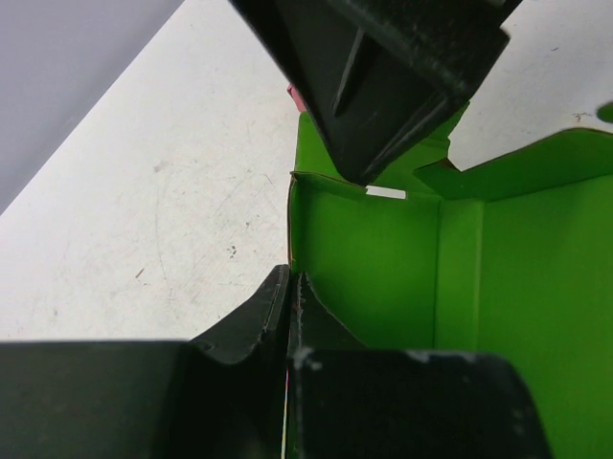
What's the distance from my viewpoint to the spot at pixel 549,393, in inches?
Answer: 4.7in
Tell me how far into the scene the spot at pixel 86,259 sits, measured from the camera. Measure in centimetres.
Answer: 41.8cm
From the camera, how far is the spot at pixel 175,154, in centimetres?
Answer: 42.1cm
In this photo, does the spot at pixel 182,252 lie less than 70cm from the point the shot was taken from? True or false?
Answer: True
